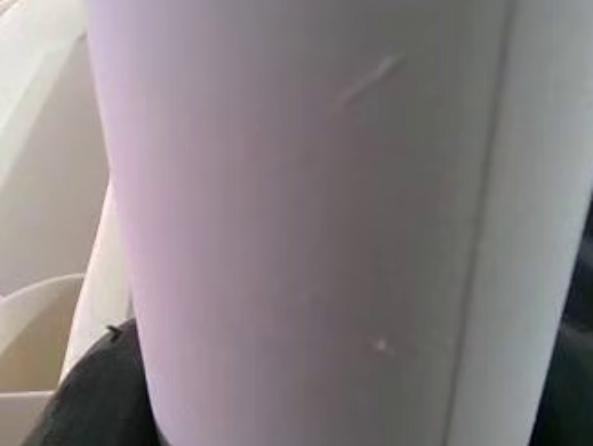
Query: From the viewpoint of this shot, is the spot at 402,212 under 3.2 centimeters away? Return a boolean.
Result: False
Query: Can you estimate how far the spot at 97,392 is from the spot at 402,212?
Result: 3.5 centimeters
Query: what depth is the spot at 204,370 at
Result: 5.7 centimeters
